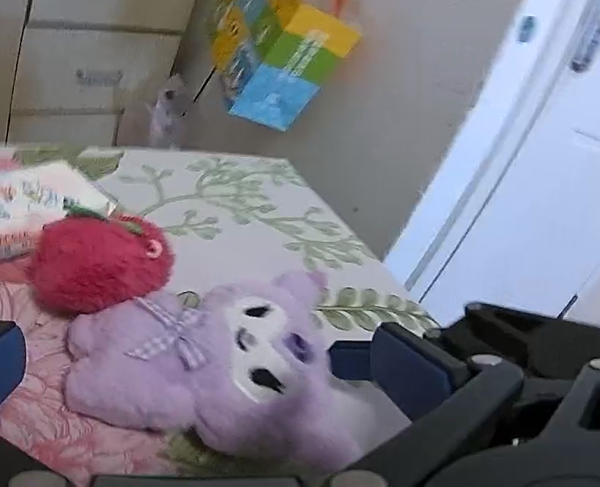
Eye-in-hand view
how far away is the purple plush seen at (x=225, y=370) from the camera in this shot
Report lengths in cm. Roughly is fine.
Roughly 19 centimeters.
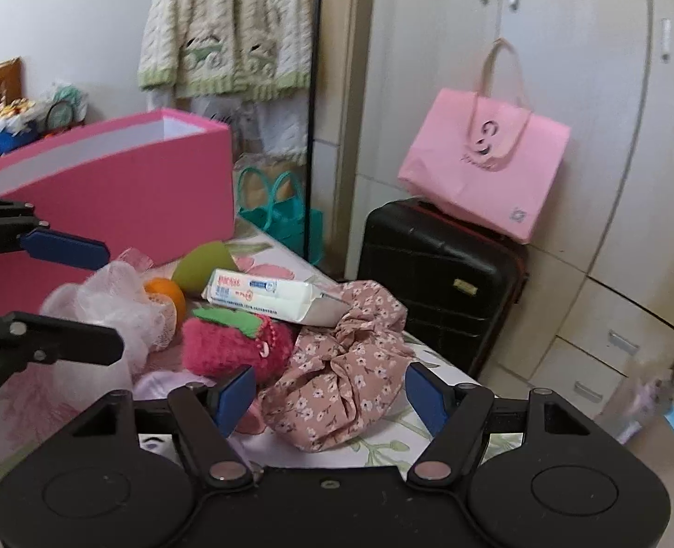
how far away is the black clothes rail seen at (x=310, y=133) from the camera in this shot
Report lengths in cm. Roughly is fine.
Roughly 79 centimeters.
